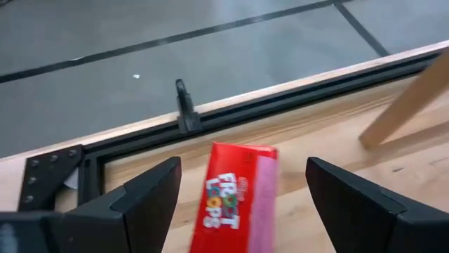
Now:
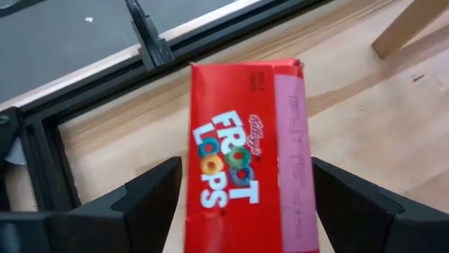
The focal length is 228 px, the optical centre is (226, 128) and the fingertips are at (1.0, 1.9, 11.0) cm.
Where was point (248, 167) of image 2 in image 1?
[234, 207]
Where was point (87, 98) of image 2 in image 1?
[130, 147]
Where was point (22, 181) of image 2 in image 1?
[69, 202]
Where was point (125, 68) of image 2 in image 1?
[164, 129]
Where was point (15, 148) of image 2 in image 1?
[73, 175]
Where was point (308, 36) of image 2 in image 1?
[305, 125]
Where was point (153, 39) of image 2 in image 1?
[189, 111]
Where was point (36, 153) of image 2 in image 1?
[86, 181]
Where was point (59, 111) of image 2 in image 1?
[109, 153]
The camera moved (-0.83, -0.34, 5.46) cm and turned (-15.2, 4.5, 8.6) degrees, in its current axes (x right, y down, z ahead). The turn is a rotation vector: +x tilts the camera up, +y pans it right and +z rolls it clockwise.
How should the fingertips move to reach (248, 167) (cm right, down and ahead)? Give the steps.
Match in image 1: (234, 207)
Lens distortion: small
Corrected for the turn = (234, 207) rotated by (15.2, -4.5, -8.6) degrees = (223, 143)
Disparity in x = 223 - 248 = -25 px
Pixels from centre = 223 - 226 = -3 px
Depth = (focal length * move right - pixels from centre * move ahead) / disparity = (228 * (-0.83) - (-3) * 5.46) / (-25) = (-189.24 - (-16.38)) / (-25) = -172.86 / (-25) = 6.9 cm
Right of the camera = (x - centre x) * depth / focal length = (248 - 226) * 6.9 / 228 = 0.7 cm
Down from the camera = (y - centre y) * depth / focal length = (167 - 128) * 6.9 / 228 = 1.2 cm
From the fingertips = (right, down, depth) - fingertips = (0.7, 1.2, 6.9) - (1.0, 1.9, 11.0) = (-0.3, -0.7, -4.1) cm
Is that point where the fingertips would close? no
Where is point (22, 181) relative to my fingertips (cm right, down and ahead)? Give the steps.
Match in image 1: (69, 202)
Lens distortion: small
Corrected for the turn = (69, 202) rotated by (15.2, -4.5, -8.6) degrees = (61, 165)
Disparity in x = 61 - 22 = 39 px
Pixels from centre = 61 - 226 = -165 px
Depth = (focal length * move right - pixels from centre * move ahead) / disparity = (228 * (-0.83) - (-165) * 5.46) / 39 = (-189.24 - (-900.9)) / 39 = 711.66 / 39 = 18.2 cm
Right of the camera: about -16.5 cm
Down from the camera: about 4.3 cm
From the fingertips = (right, down, depth) - fingertips = (-16.5, 4.3, 18.2) - (1.0, 1.9, 11.0) = (-17.5, 2.4, 7.2) cm
Is that point where the fingertips would close? no
